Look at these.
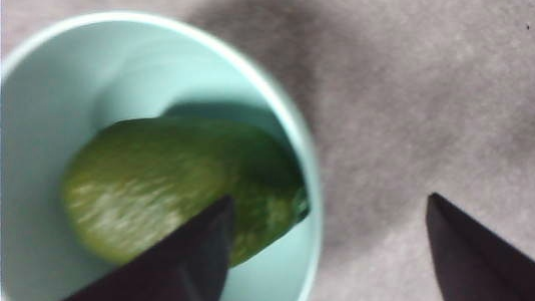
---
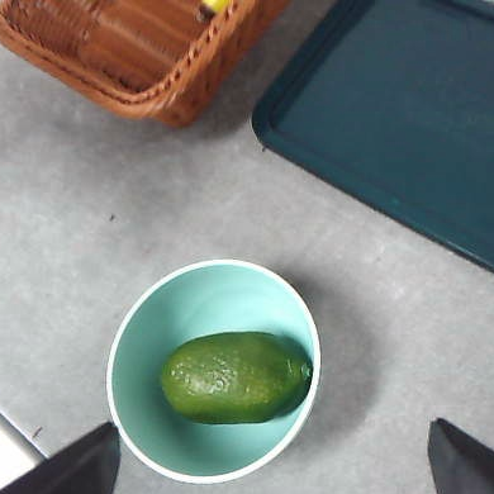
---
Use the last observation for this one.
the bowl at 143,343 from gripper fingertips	9 inches
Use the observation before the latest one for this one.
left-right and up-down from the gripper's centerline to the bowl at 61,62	Left: 3 inches / up: 1 inch
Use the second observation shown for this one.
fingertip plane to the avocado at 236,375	6 inches
